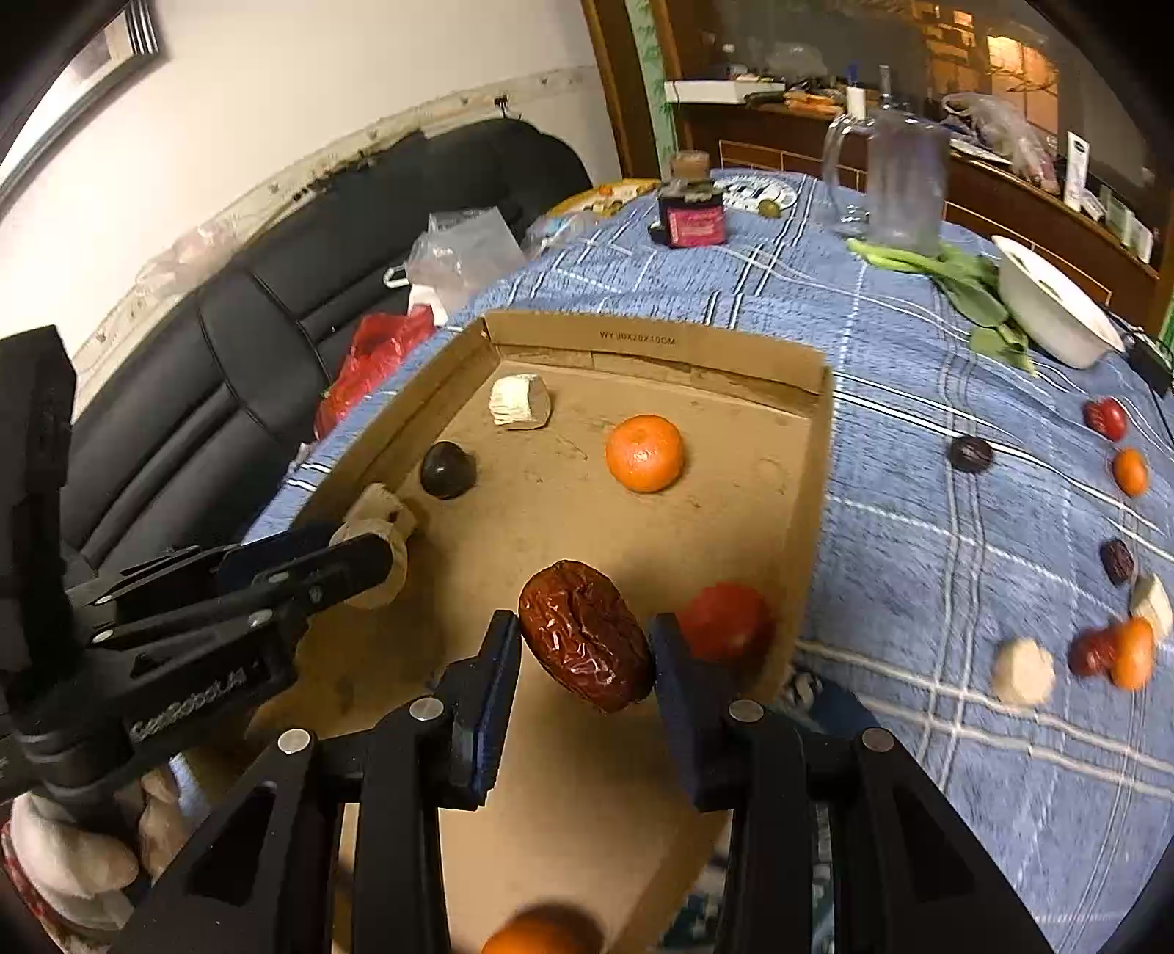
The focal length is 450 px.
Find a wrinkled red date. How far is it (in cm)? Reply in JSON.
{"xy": [585, 635], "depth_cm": 10.9}
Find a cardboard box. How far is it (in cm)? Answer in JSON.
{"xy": [661, 346], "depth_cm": 22.0}
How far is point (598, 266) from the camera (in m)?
0.320
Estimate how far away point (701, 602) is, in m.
0.140
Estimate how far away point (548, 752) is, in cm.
14.1
